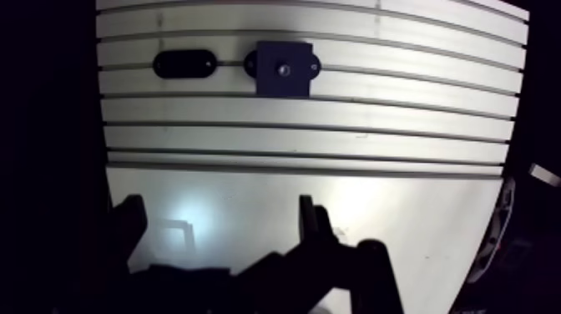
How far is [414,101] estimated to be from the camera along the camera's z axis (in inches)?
19.84

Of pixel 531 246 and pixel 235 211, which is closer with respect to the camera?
pixel 235 211

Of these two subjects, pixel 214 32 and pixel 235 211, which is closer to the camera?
pixel 214 32

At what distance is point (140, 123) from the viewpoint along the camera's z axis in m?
0.522

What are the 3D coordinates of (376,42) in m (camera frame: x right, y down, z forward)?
(0.160, -0.200, 0.473)

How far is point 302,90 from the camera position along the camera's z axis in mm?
430

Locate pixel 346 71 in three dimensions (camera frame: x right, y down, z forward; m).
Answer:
(0.111, -0.151, 0.490)

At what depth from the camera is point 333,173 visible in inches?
21.68

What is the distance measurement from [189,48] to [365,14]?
28.2 cm

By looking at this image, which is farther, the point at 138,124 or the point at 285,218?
the point at 285,218

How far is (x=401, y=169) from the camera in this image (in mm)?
554

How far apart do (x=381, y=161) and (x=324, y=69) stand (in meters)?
0.191

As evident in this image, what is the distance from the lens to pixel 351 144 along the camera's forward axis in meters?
0.535

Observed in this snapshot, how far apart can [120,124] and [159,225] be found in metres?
0.207

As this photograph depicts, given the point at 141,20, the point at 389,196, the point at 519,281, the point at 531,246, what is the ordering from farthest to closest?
the point at 519,281 → the point at 531,246 → the point at 389,196 → the point at 141,20

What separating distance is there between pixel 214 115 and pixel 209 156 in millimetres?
74

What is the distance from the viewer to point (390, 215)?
22.83 inches

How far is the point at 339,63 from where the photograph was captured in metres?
0.481

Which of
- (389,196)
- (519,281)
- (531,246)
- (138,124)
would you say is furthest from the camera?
(519,281)

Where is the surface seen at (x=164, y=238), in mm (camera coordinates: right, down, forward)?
(-225, 144, 598)

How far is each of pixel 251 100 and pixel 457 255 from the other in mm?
559

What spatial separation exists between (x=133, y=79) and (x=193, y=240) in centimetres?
32.1

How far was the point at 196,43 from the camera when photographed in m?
0.468
